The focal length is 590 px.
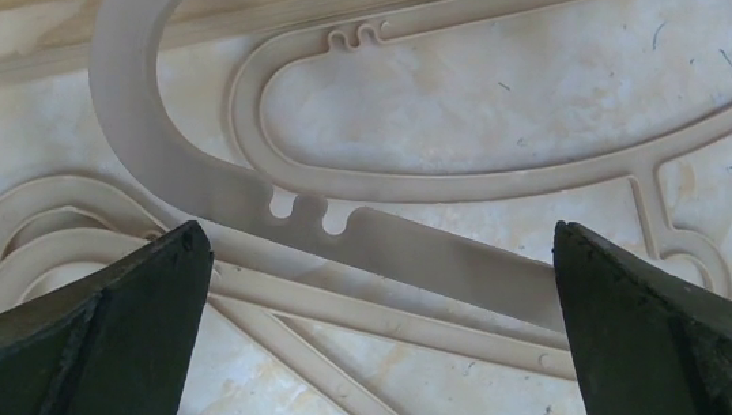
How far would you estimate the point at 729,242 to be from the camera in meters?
0.345

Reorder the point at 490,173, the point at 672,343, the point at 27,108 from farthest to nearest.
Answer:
the point at 490,173 > the point at 27,108 > the point at 672,343

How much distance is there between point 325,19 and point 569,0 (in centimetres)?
13.6

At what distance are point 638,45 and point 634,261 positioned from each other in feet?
0.833

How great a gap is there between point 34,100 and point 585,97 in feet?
0.884

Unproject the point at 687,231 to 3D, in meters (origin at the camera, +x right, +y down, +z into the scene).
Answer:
(0.186, 0.014, 0.336)

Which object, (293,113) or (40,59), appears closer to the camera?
(40,59)

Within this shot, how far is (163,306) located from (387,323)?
0.601 feet

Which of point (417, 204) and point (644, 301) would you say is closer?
point (644, 301)

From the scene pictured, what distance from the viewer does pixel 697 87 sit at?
333 mm

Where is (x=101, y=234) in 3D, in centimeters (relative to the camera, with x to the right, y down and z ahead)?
(-11.4, 1.1, 25.8)

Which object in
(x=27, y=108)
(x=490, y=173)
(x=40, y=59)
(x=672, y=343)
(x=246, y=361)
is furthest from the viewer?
(x=490, y=173)

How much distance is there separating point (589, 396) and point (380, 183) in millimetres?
176

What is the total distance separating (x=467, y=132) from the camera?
11.76 inches

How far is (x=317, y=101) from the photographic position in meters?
0.278

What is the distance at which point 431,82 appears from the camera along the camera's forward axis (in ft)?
0.958

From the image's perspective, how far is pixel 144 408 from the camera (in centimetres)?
11.4

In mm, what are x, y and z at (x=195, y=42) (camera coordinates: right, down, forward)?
(-77, -74, 260)

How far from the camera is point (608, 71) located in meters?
0.317

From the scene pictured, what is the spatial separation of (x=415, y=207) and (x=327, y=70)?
80 mm

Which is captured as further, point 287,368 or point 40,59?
point 287,368

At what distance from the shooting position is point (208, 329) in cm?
27.3

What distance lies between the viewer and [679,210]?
334 millimetres
